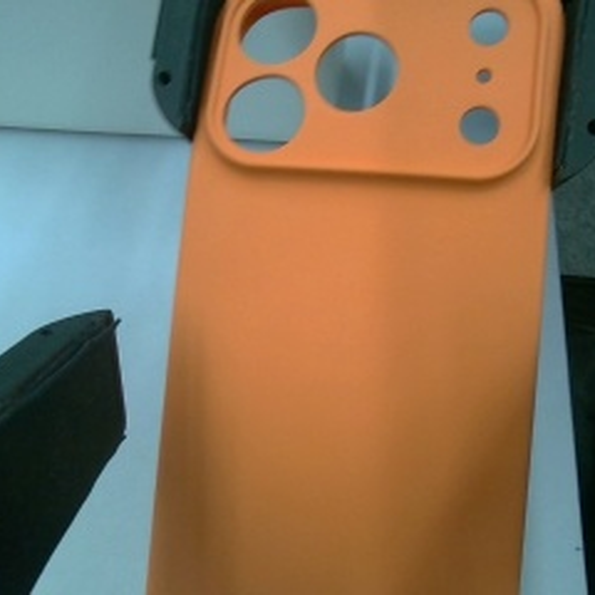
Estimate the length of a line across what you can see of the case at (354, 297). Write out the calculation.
Actual size ≈ 6.9 cm
Opposite edges: (179, 282), (542, 313)
Size in pixels = √((542 - 179)² + (313 - 282)²) = 364 px
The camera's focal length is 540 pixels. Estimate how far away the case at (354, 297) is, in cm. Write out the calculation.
Depth = focal length × actual size / size in pixels = 540 × 6.9 / 364 = 10.2 cm
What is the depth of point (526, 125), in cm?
10.2
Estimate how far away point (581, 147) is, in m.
0.098
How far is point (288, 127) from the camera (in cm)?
27.0
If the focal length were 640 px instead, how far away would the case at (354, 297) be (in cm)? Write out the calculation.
Depth = focal length × actual size / size in pixels = 640 × 6.9 / 364 = 12.1 cm
